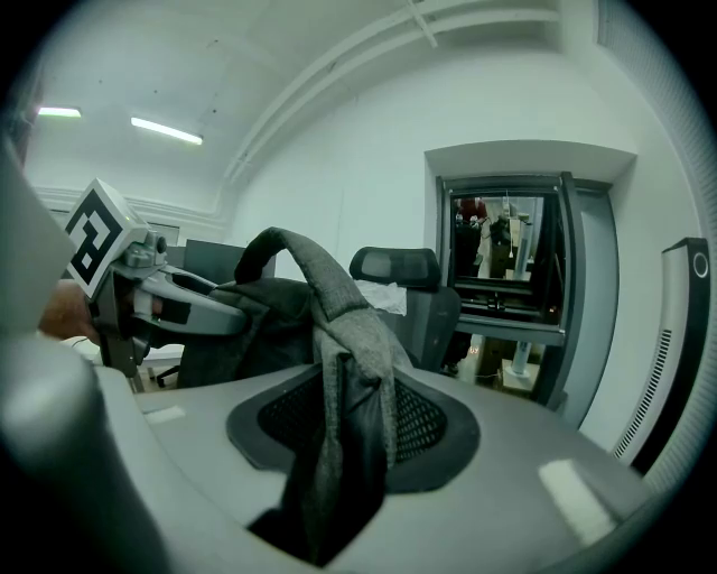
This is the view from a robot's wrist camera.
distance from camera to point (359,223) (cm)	106.6
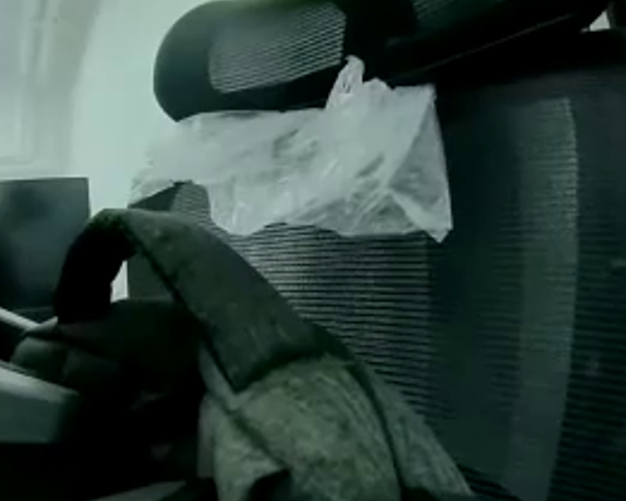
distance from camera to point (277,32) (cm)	29.3
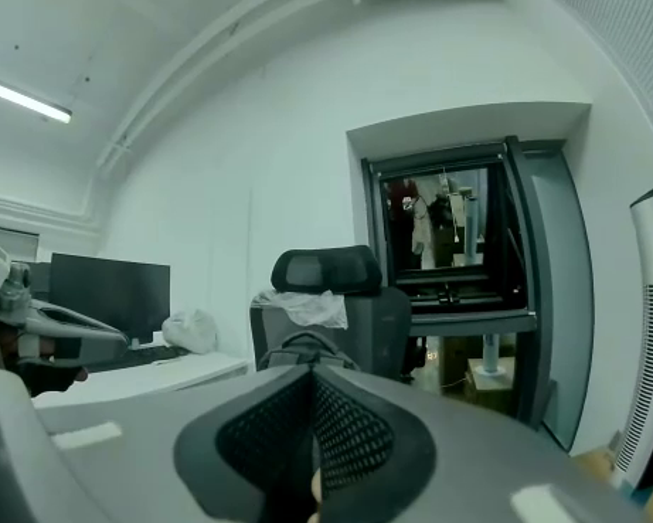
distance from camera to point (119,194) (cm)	251.1
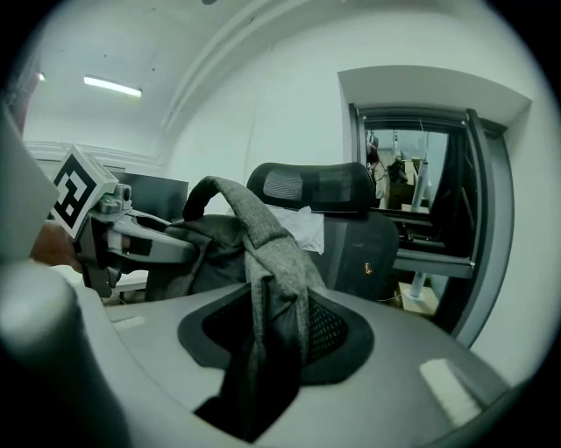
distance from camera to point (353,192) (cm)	33.3
